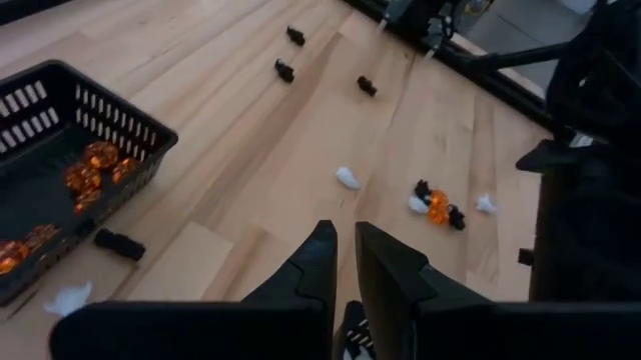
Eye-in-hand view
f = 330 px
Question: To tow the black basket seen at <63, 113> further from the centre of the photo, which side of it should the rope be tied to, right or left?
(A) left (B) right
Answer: A

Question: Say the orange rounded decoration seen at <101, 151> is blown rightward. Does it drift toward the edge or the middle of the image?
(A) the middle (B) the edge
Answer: A

